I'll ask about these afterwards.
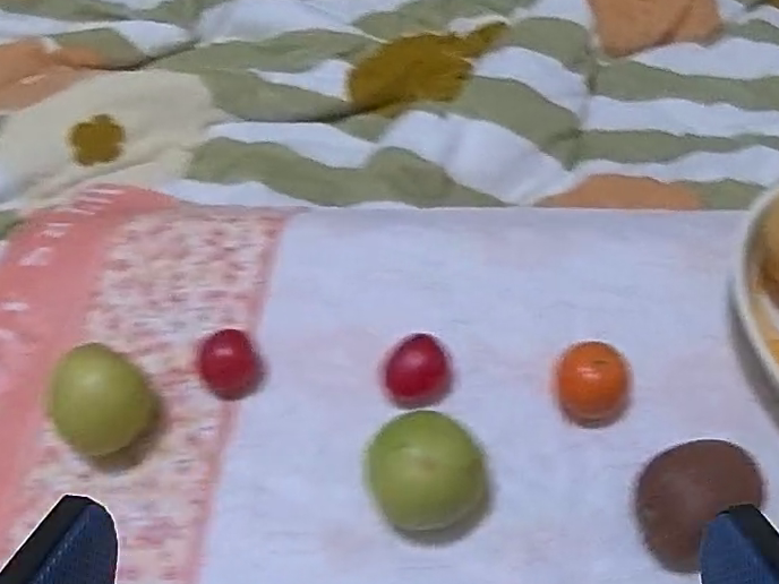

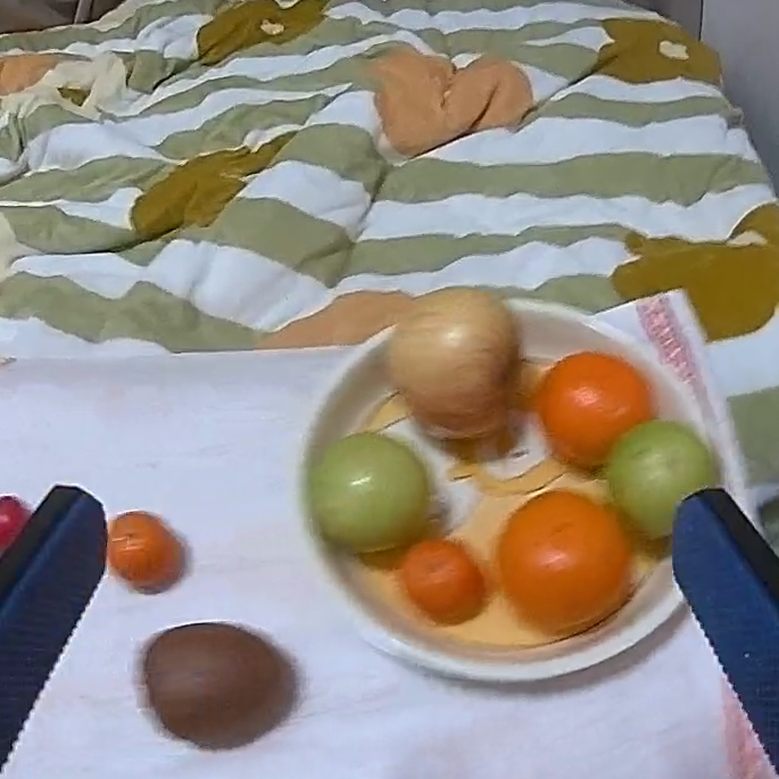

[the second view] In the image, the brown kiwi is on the left.
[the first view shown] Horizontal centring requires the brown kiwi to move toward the left.
